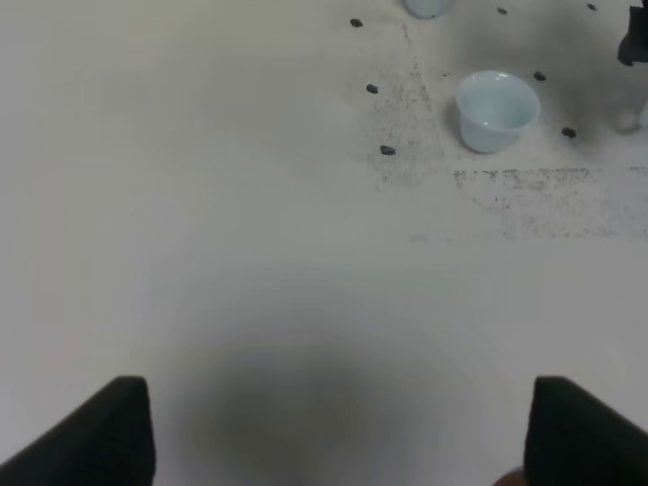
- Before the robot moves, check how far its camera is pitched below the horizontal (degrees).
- about 56 deg
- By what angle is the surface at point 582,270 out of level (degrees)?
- about 0 deg
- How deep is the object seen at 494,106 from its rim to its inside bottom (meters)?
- about 0.029 m
